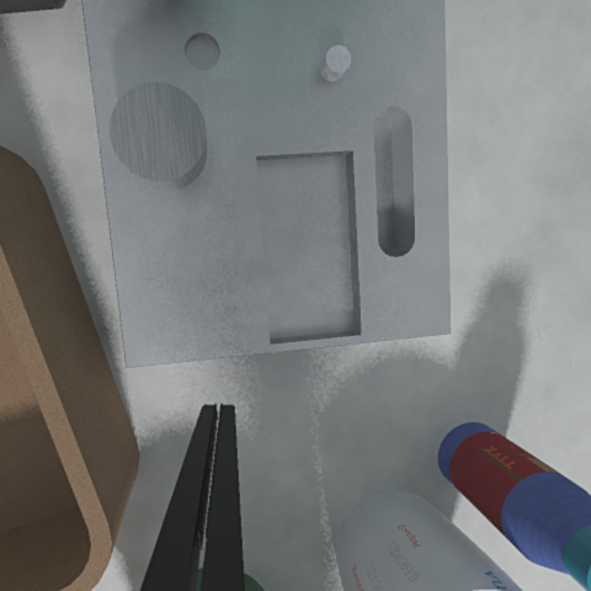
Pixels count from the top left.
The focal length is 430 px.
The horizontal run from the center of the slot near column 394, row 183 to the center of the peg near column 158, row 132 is 4.9 inches.
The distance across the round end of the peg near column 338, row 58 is 0.5 inches.
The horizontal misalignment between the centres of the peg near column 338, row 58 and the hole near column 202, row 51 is 2.7 inches.
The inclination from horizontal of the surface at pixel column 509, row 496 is 89°.
